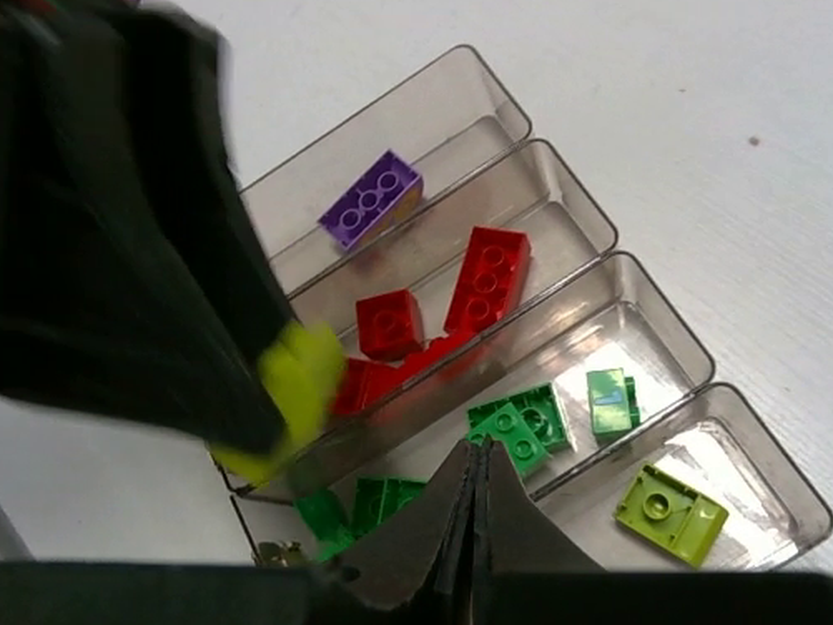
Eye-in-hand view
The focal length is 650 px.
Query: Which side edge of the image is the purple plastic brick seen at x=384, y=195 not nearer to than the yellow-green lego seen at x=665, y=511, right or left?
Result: Right
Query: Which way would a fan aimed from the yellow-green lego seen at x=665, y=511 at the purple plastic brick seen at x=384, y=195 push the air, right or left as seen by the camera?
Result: Left
